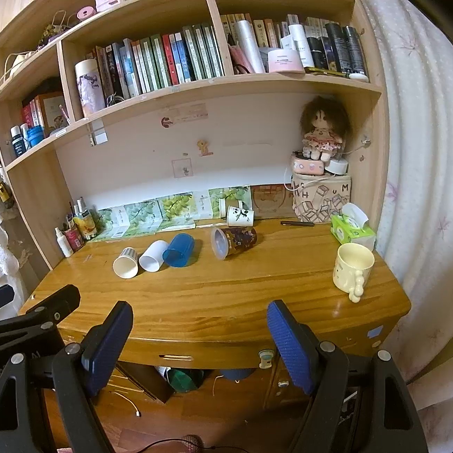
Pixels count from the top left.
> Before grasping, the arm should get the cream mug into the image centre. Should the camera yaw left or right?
Right
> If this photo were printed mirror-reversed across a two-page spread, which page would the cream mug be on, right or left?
Left
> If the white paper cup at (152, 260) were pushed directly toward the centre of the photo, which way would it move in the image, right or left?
Right
